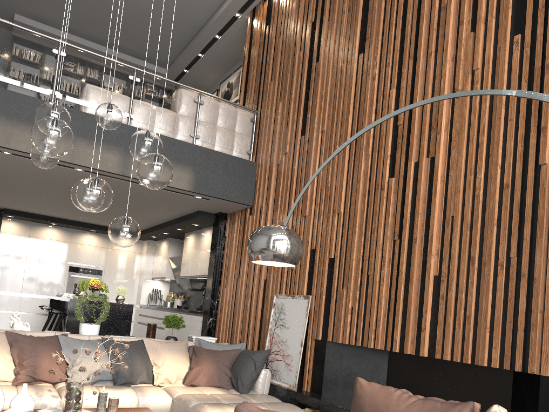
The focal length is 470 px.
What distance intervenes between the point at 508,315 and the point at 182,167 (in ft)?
13.7

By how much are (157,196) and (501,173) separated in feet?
14.7

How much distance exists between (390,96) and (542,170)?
5.74ft

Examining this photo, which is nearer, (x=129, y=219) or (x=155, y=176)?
(x=155, y=176)

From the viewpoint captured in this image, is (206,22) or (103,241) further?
(103,241)

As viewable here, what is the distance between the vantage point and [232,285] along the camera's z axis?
21.5ft

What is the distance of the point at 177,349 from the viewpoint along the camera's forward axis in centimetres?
491

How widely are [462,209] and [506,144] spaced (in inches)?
20.6

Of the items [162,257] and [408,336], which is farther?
[162,257]

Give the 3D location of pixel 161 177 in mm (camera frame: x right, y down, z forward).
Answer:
(-739, -181, 3147)

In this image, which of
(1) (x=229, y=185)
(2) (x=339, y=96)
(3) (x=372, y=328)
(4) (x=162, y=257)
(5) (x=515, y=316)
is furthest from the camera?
(4) (x=162, y=257)

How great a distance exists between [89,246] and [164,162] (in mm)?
7382

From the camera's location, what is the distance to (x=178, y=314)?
7801 mm

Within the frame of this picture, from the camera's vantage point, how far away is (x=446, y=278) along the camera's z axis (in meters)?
3.54

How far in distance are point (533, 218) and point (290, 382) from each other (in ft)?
9.31

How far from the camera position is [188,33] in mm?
8862

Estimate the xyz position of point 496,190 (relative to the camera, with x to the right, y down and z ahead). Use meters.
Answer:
(1.55, -0.10, 3.35)

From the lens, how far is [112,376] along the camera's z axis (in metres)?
4.43

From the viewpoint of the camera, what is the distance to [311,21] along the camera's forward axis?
6.13 metres

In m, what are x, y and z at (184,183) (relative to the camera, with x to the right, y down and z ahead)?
(-1.12, -0.27, 6.01)

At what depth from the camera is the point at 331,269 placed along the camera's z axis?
4770 millimetres

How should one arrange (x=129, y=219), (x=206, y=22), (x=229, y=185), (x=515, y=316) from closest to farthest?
(x=515, y=316) → (x=129, y=219) → (x=229, y=185) → (x=206, y=22)

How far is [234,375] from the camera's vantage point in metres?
4.80
